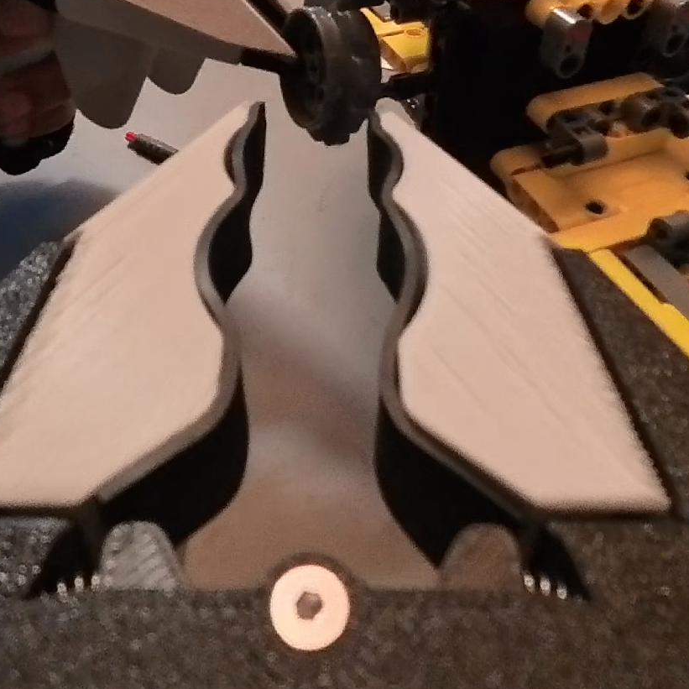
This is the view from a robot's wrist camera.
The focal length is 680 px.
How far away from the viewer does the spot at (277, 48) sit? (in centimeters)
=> 16.1 cm.
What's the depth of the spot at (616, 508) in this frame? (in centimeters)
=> 7.0 cm.
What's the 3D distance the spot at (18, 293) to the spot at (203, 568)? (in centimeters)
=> 12.2 cm.
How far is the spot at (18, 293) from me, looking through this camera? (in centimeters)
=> 8.6 cm.
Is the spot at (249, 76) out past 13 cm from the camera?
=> Yes.
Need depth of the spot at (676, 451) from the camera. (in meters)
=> 0.074 m.
